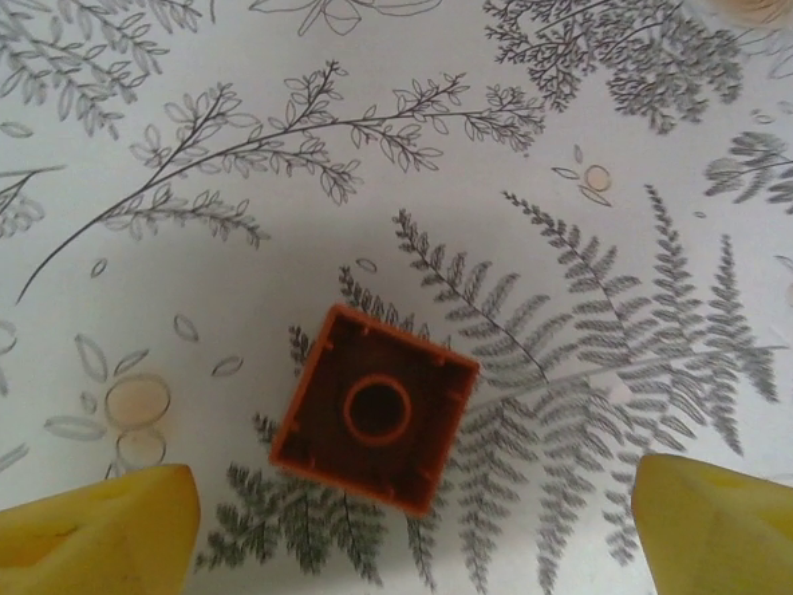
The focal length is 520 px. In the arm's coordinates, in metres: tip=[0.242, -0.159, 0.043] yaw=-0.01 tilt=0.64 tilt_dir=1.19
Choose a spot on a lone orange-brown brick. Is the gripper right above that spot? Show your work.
Lone orange-brown brick: at (374, 409)
Spot straight below the gripper: (404, 477)
Error right in the image ≈ -0.005 m
Error up in the image ≈ 0.012 m
Image right, in the arm's axes = (cos(yaw), sin(yaw)) = (cos(-0.01), sin(-0.01)) = (1.000, -0.010)
Image up, in the arm's axes = (-sin(yaw), cos(yaw)) = (0.010, 1.000)
Move = error right * image right + error up * image up = -0.005 * (1.000, -0.010) + 0.012 * (0.010, 1.000) = (-0.005, 0.012) m
New position = tip + move = (0.242, -0.159) + (-0.005, 0.012) = (0.237, -0.147) m
Length of the move = sqrt((-0.005)^2 + 0.012^2) = 0.013 m
Lined up (within 0.02 m)? 0.013 < 0.02, so yes
